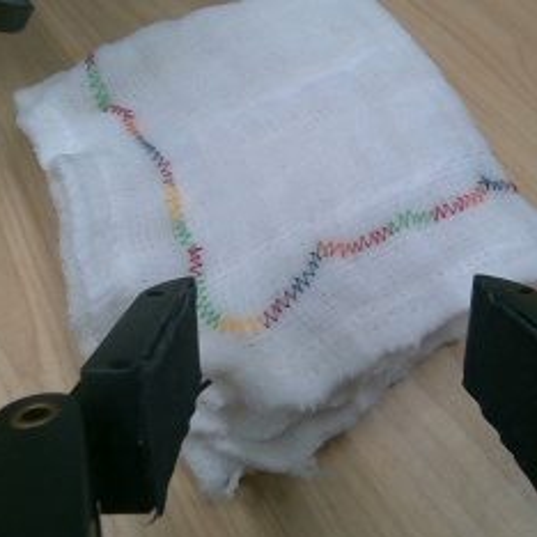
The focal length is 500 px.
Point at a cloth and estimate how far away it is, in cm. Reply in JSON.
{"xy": [265, 157], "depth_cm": 14.6}
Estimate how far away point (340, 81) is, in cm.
15.6
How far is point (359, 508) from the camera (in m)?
0.130
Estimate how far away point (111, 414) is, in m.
0.066
